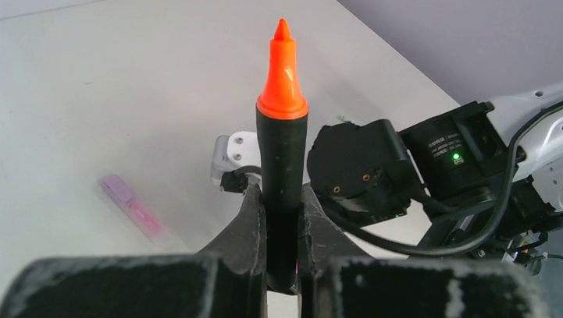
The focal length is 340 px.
Between pixel (518,78) and pixel (48,230), the one that comes first in depth is pixel (48,230).
The depth of pixel (116,64) is 559 mm.
The distance from the camera to pixel (504,252) comes out to 565 mm.
